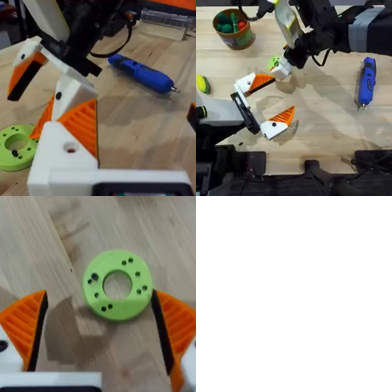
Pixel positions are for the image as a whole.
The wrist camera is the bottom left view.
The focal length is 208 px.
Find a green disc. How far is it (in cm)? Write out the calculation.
Position in the image: (117, 284)
Endpoints: (82, 285), (152, 285)
Size in the image = 152 - 82 = 70 px
Physical size ≈ 8.7 cm
Depth = focal length × physical size / size in the image = 208 × 8.7 / 70 = 25.9 cm
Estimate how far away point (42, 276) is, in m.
0.28
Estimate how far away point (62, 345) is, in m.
0.28
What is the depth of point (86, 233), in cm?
28.8
